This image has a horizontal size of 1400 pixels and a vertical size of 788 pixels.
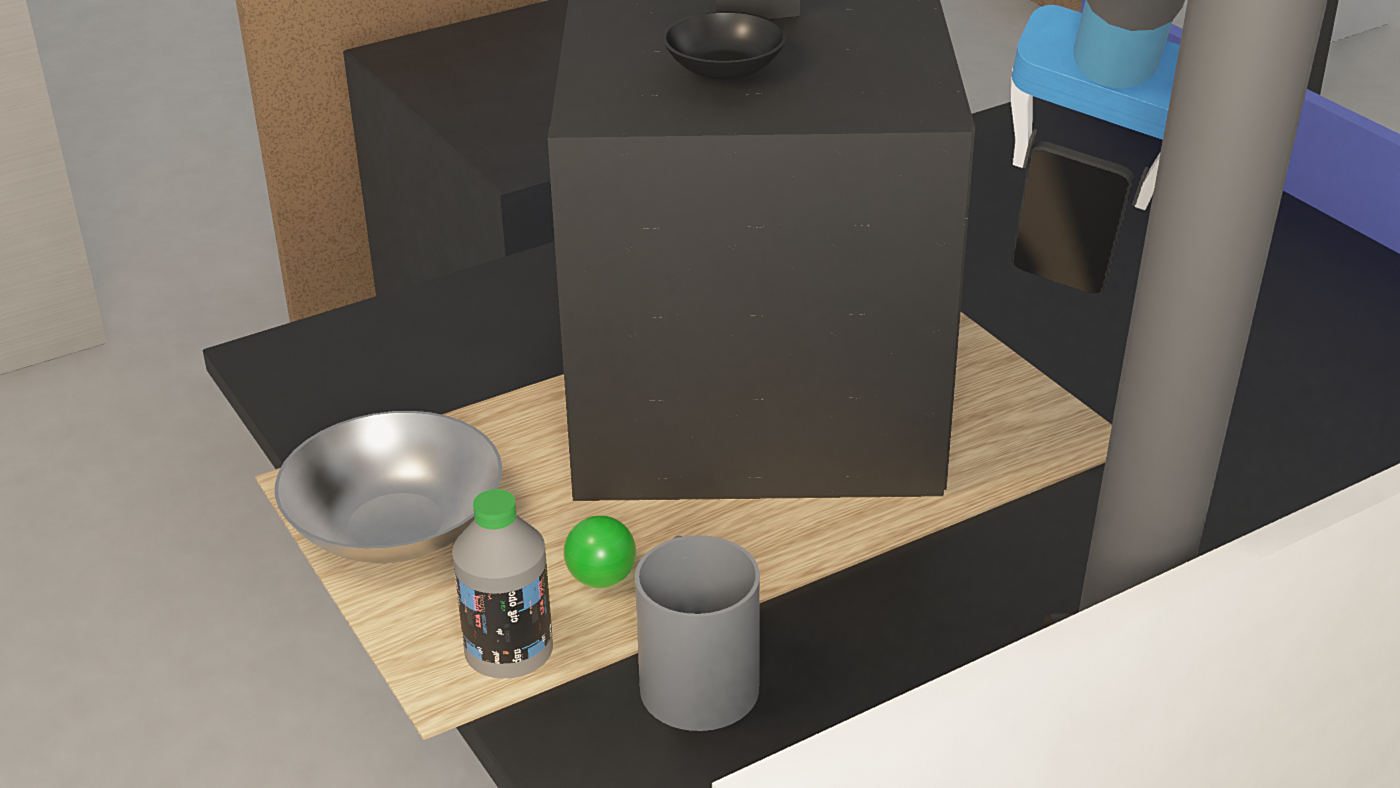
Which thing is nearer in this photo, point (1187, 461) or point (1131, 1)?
point (1187, 461)

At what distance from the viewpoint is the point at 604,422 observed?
1481 millimetres

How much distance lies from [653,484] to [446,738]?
1081 mm

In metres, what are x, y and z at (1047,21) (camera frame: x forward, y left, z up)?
(1.216, -0.230, 0.247)

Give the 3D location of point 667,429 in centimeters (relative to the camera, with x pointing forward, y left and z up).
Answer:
(148.6, 2.6, -2.9)

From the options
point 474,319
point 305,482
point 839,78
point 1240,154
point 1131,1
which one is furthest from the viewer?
point 474,319

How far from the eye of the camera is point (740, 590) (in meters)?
1.329

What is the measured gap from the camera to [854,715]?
1.322 m

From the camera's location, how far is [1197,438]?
101.1 centimetres

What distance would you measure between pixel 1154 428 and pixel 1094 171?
13.32 inches

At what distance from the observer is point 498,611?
1317 millimetres

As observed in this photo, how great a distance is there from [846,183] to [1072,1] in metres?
3.206

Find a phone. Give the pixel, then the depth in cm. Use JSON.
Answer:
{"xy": [1070, 216], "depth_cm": 135.2}

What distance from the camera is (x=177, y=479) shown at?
9.716 ft

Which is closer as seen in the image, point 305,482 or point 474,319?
point 305,482

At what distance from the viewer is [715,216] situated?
1373mm

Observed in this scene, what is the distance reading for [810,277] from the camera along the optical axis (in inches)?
55.27

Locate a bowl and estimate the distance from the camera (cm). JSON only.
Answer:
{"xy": [387, 484], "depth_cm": 154.0}

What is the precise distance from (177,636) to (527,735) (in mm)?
1488
